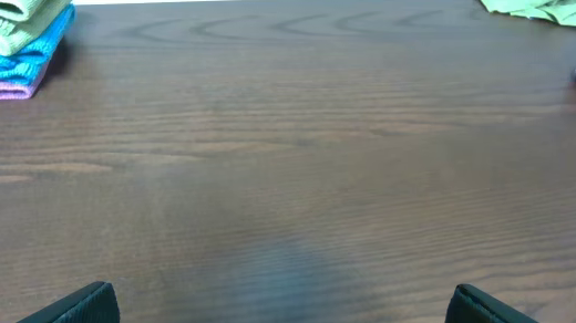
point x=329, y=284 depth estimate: 9.3 inches.
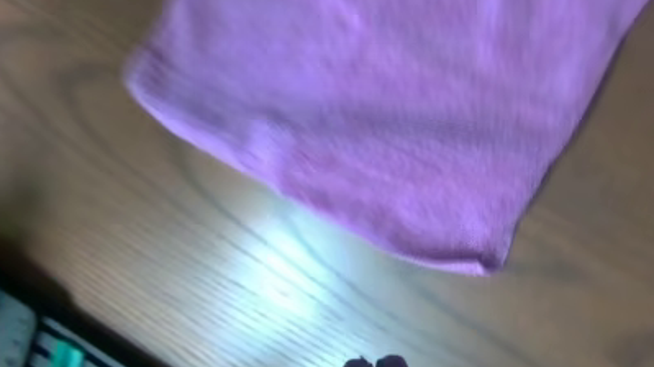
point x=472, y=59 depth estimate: 12.6 inches.
